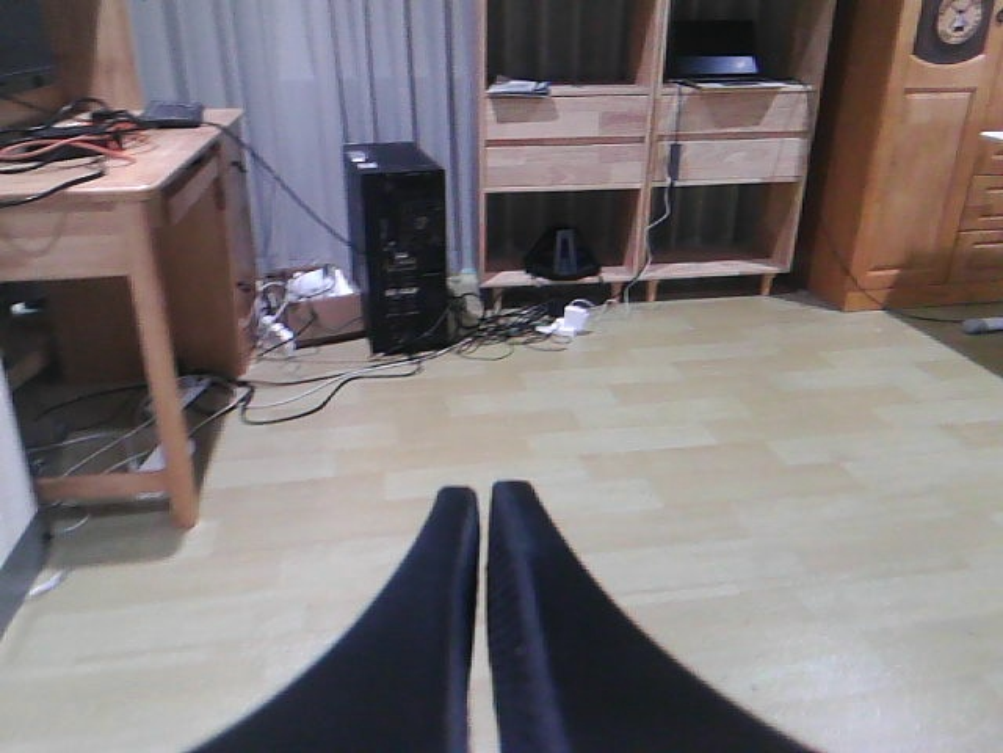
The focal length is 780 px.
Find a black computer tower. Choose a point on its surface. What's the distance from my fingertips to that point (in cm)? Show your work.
Where the fingertips would meet: pixel (484, 537), depth ≈ 12.0 cm
Black computer tower: pixel (400, 242), depth ≈ 231.4 cm
Ahead = object depth - fingertip depth = 231.4 - 12.0 = 219.4 cm
Right of the fingertips ≈ -24.7 cm
Down from the fingertips ≈ -33.1 cm
Total distance = √(ahead² + right² + down²) = √(219.4² + (-24.7)² + (-33.1)²) = 223.3 cm
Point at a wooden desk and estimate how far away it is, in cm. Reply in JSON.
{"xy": [133, 195], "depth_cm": 137.4}
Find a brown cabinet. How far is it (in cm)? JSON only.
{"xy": [909, 149], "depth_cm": 259.1}
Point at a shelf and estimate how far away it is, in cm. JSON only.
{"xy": [651, 149], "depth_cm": 262.0}
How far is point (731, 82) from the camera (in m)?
2.62
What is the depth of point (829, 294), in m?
2.88
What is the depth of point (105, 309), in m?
2.21
